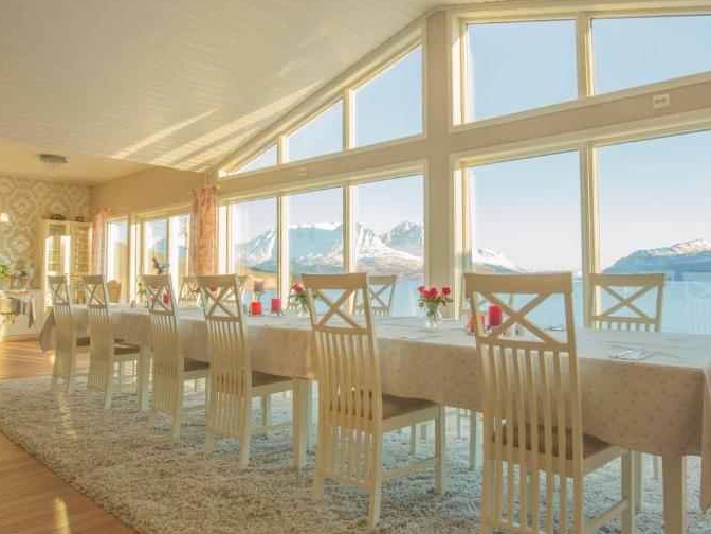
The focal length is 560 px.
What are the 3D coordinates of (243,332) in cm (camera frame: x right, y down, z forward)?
(-59, 35, 313)

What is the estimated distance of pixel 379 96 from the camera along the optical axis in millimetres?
6128

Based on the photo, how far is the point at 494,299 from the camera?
77.6 inches

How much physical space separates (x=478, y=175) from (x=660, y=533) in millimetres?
3588

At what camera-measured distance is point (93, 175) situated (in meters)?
11.0

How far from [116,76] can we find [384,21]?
2651 mm

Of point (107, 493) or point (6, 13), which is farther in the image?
point (6, 13)

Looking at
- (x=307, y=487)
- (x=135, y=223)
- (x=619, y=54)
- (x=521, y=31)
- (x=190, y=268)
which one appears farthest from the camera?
(x=135, y=223)

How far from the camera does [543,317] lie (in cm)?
464

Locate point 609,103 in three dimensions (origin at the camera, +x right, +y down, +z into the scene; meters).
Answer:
(2.00, -1.29, 4.11)

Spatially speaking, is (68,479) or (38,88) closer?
(68,479)

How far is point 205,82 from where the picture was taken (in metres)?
6.01

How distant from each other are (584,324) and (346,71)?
13.0 ft

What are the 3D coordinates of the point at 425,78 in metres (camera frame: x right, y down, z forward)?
(0.71, -1.88, 5.44)

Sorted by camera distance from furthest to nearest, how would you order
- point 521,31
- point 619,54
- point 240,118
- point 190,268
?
point 190,268 > point 240,118 > point 521,31 > point 619,54

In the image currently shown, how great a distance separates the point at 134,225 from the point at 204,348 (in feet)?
24.6

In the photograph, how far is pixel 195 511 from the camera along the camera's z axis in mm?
2643

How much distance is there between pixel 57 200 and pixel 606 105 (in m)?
10.6

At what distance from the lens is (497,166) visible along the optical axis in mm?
5013

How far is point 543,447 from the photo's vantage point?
1.94 metres

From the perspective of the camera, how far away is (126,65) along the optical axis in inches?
215

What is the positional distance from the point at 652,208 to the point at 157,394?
3.79m

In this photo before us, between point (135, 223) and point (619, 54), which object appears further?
point (135, 223)
